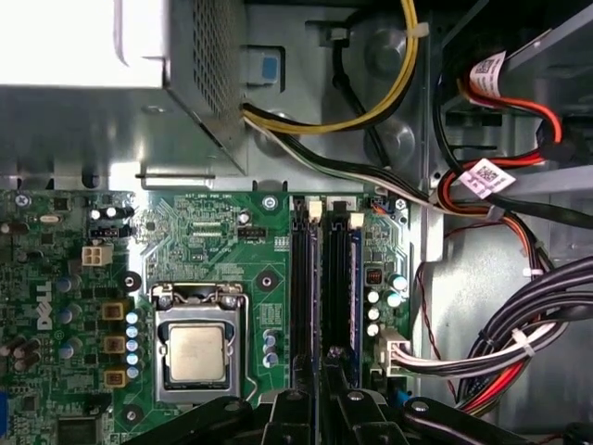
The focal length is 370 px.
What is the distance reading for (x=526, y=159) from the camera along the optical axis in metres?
0.146

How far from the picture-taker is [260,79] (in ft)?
0.689

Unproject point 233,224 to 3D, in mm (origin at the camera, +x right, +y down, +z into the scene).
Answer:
(-34, -2, 203)

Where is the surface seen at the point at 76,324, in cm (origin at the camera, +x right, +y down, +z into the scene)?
(-12.1, 5.3, 20.0)

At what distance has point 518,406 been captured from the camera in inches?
9.18

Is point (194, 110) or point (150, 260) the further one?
point (150, 260)

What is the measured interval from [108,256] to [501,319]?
19.8 cm

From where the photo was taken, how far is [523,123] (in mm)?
215

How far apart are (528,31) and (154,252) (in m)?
0.198

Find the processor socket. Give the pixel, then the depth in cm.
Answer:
(195, 352), 19.8 cm

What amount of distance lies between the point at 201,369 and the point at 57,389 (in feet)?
0.268

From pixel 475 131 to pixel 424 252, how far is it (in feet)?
0.252

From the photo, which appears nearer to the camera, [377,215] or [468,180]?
[468,180]

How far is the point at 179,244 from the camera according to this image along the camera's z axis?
0.202 m

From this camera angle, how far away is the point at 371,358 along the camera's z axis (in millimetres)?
203

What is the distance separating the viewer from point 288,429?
0.278 feet

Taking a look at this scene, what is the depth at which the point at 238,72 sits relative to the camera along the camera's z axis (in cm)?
16.7

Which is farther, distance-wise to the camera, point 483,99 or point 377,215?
point 377,215
